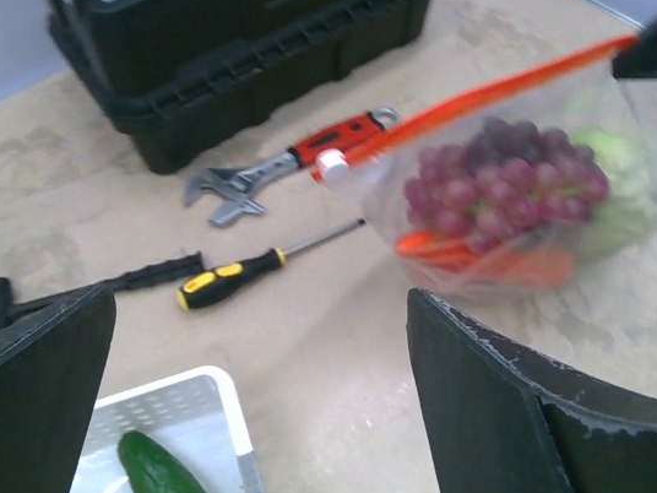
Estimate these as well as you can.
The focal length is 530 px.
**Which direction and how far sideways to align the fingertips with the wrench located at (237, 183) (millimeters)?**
left: 43

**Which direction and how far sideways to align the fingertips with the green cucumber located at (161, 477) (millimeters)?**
left: 82

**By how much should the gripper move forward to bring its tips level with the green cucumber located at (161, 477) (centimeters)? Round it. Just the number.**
3

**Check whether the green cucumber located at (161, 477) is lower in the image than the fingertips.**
yes

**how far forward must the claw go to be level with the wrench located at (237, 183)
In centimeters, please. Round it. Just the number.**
31

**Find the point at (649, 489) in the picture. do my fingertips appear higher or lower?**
higher

